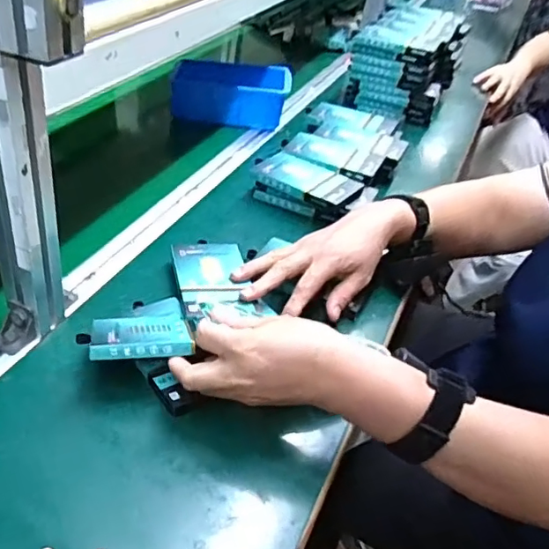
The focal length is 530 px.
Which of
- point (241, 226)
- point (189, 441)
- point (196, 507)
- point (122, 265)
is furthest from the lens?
point (241, 226)

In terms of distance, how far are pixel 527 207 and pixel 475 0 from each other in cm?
151.8

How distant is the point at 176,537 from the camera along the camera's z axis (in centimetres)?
35.3

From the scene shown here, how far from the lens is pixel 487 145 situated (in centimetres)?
164.9

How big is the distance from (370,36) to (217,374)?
0.866 metres

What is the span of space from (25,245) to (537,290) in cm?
57.5

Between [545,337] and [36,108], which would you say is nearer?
[36,108]

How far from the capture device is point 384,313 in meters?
0.626

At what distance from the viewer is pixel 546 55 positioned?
154.3 centimetres

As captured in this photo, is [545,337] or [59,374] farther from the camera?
[545,337]

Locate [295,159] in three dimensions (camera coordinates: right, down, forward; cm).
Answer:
(1.9, -15.3, 82.4)

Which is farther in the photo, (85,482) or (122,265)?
(122,265)

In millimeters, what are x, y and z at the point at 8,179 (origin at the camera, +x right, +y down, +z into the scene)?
(-210, -73, 405)

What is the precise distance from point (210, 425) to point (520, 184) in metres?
0.508

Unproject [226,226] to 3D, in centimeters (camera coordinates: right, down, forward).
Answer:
(-7.2, -5.8, 73.8)

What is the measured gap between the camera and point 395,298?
649 millimetres

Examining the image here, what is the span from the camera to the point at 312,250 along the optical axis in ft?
1.926

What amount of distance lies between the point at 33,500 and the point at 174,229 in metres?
0.427

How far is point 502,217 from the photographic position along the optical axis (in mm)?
744

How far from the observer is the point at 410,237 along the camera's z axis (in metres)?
0.669

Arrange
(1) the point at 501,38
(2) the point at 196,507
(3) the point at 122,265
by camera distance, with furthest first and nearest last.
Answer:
1. (1) the point at 501,38
2. (3) the point at 122,265
3. (2) the point at 196,507

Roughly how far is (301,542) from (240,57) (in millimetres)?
1520

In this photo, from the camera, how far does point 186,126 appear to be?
101.9 centimetres
